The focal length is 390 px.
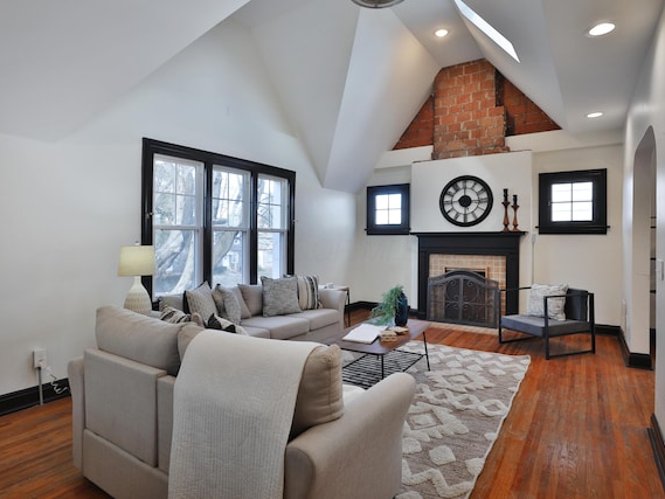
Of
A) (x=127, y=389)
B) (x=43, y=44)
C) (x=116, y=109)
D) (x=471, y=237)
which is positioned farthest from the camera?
(x=471, y=237)

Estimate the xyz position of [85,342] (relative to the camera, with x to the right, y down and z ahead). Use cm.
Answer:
(-214, 81, 348)

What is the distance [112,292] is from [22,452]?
1476 mm

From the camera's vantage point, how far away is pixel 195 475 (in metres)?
1.49

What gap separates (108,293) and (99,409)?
72.9 inches

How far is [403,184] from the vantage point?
22.2ft

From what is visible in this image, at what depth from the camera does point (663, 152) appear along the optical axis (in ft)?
7.50

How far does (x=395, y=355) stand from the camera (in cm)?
425

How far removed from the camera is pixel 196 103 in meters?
4.27

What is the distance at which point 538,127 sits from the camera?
18.1 feet

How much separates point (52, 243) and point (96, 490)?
2.03m

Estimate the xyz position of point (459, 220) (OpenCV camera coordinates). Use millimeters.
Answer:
(1982, -454, 6025)

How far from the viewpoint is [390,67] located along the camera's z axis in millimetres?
5243

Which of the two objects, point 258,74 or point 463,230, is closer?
point 258,74

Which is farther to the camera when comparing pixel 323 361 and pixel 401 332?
pixel 401 332

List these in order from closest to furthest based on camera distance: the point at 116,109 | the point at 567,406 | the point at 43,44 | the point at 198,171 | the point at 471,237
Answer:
the point at 43,44, the point at 567,406, the point at 116,109, the point at 198,171, the point at 471,237

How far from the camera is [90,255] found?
11.4 ft

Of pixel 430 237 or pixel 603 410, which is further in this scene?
pixel 430 237

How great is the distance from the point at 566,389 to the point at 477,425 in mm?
1219

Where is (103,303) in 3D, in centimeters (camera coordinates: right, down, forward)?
(-205, 48, 359)

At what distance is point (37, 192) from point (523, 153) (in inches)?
221

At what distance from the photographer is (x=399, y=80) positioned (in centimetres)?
558

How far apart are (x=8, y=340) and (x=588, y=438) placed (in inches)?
165
